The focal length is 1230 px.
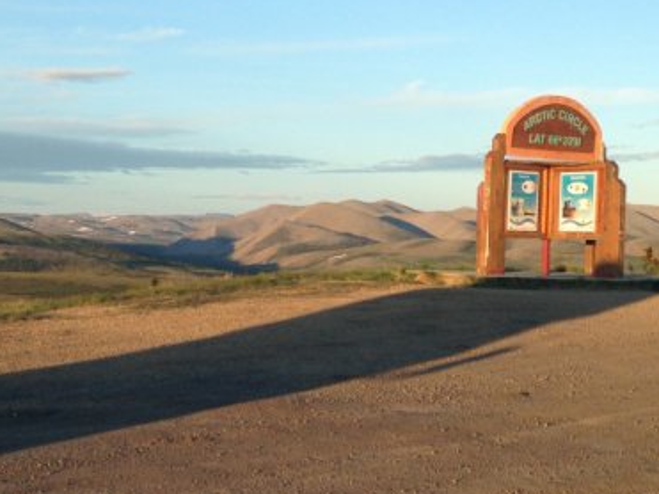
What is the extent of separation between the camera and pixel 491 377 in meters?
14.5

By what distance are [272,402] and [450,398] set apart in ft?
6.09

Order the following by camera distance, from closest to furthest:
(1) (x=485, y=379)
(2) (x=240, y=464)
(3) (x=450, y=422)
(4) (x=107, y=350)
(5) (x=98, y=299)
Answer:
(2) (x=240, y=464), (3) (x=450, y=422), (1) (x=485, y=379), (4) (x=107, y=350), (5) (x=98, y=299)

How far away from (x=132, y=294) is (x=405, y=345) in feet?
33.1

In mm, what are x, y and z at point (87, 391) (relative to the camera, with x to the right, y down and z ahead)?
(-2719, 1631, 13722)

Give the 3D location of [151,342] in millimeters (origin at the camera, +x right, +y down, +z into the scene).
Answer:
(-2645, 1417, 18205)

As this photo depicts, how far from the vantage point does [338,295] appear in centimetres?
2369

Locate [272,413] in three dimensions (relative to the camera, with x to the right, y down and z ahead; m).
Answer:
(-0.57, 1.65, 12.22)

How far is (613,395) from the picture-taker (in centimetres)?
1309

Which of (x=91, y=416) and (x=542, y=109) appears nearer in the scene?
(x=91, y=416)

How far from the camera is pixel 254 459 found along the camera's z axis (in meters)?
9.89

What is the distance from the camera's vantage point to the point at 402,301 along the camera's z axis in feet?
73.4

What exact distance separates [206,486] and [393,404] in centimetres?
409

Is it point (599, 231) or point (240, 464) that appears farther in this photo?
point (599, 231)

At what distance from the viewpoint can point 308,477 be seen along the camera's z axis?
9.22 metres

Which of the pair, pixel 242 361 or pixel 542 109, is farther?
pixel 542 109

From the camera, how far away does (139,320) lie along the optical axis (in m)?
21.1

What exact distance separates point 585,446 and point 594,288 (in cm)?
1585

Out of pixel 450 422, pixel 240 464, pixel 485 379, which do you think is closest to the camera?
pixel 240 464

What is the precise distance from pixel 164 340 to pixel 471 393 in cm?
643

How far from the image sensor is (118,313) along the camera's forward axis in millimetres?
22449

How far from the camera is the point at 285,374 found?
49.1ft

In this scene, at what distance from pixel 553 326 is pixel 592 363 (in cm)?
383
